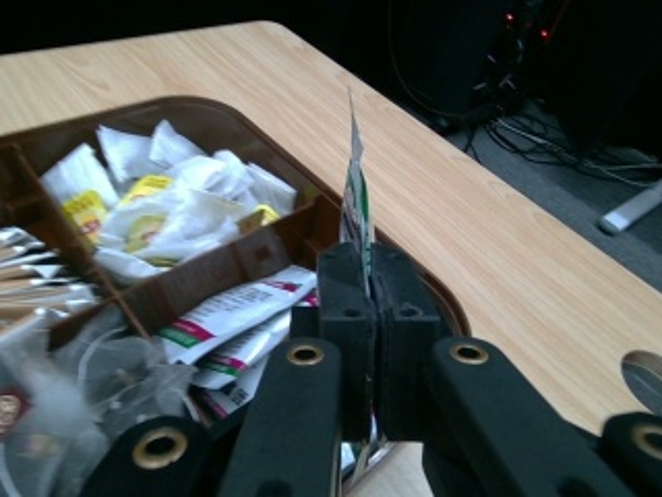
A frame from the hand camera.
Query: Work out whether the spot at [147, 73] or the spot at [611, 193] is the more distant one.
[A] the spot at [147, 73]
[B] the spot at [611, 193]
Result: [B]
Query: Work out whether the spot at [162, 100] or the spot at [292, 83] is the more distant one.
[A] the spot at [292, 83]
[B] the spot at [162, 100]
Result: [A]
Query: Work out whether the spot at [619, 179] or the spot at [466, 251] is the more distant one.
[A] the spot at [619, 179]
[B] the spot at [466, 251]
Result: [A]
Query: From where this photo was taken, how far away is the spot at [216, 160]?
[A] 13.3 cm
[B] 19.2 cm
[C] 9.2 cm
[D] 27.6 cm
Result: [D]
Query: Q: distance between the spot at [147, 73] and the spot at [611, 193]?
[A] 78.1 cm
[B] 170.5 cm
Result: [B]
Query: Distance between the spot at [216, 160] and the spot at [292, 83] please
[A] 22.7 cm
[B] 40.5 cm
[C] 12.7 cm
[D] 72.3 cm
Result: [A]
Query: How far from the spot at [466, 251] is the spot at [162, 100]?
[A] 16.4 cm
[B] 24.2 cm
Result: [B]
